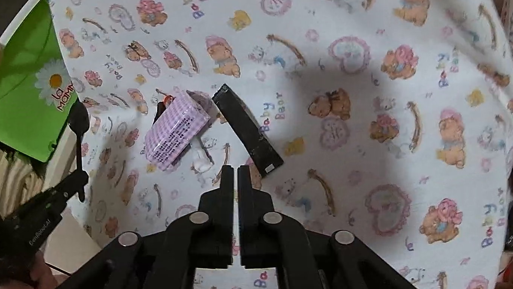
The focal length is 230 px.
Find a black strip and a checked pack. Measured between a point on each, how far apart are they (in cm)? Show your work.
Black strip: at (248, 134), depth: about 20.4 cm
Checked pack: at (175, 134), depth: about 21.2 cm
Difference in the image plane: about 6.8 cm
Depth difference = 21.2 - 20.4 = 0.8 cm
Total distance = sqrt(difference in the image plane^2 + depth difference^2) = sqrt(6.8^2 + 0.8^2) = 6.8 cm
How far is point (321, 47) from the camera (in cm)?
16.6
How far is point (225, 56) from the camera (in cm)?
20.2
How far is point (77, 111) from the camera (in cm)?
21.5
